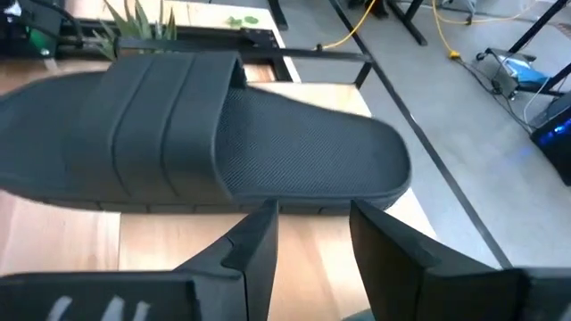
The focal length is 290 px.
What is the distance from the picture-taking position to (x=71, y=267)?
0.844 ft

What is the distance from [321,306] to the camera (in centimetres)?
15.4

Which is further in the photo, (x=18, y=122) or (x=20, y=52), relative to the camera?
(x=20, y=52)

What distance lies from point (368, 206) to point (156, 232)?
0.116 meters

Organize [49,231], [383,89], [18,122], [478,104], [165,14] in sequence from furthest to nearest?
[478,104]
[383,89]
[165,14]
[49,231]
[18,122]

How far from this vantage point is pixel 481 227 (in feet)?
5.207

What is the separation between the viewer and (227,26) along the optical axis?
52.6 centimetres

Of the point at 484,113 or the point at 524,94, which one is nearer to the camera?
the point at 484,113

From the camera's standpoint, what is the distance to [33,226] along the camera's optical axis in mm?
268

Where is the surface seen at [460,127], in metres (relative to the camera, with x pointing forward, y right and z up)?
(2.072, 1.217, 0.245)

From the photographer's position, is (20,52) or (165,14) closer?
(20,52)

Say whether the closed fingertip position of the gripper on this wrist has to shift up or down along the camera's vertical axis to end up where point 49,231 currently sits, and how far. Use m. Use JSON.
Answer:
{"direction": "down", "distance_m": 0.048}

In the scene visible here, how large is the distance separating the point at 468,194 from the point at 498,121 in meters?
0.930

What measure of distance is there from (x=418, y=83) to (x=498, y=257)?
1.337 m

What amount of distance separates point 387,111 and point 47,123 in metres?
1.982

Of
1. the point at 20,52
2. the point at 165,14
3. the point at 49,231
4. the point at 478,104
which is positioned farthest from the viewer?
the point at 478,104

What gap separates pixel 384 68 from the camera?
7.294ft

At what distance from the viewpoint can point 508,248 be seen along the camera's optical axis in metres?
1.558

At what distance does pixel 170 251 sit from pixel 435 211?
1667mm

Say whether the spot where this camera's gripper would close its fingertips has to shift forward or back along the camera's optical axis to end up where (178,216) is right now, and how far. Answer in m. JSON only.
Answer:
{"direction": "forward", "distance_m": 0.053}

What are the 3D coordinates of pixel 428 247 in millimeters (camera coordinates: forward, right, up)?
(68, 32, -21)

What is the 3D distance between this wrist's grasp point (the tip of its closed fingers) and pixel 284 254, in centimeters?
6.7

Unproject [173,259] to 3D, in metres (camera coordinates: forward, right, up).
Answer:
(0.149, -0.061, -0.051)

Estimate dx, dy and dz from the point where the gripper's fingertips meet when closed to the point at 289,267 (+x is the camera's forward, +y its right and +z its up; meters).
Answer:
(0.052, -0.012, -0.041)

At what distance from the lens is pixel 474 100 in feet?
7.609

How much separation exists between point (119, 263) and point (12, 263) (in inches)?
7.64

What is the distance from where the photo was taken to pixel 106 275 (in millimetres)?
35
